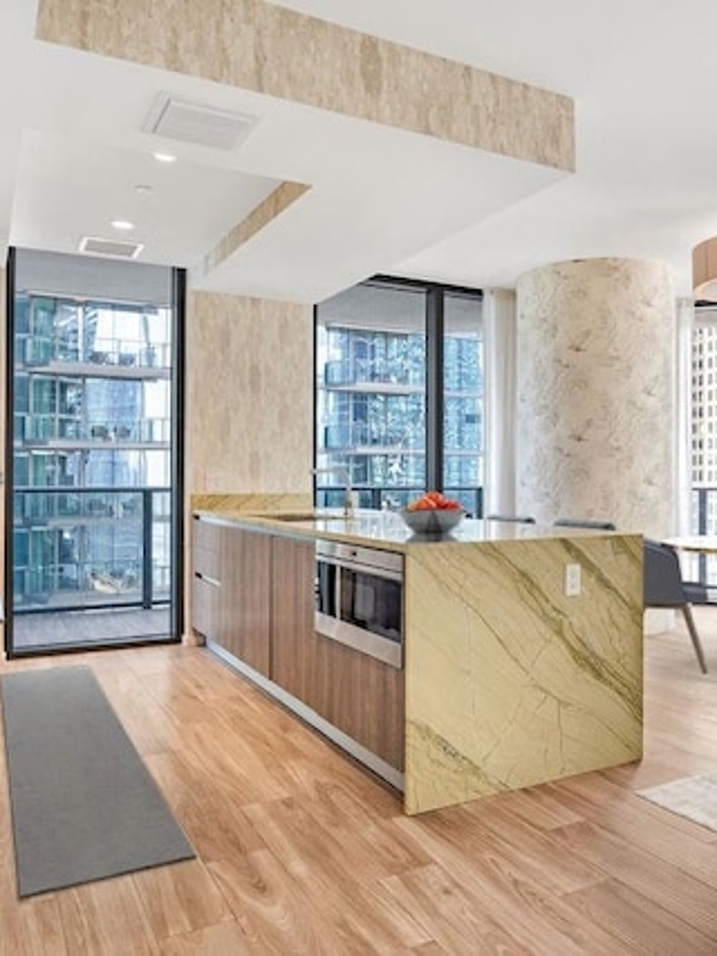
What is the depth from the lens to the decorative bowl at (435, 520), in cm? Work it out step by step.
Edge pixels: (401, 516), (463, 517)
Actual size parallel to the image plane ≈ 24.9 cm
Size in the image = √((463 - 401)² + (517 - 516)²) = 62 px
Focal length ≈ 830 px
Distance from the camera = focal length · actual size / size in the image = 830 · 24.9 / 62 = 333.3 cm
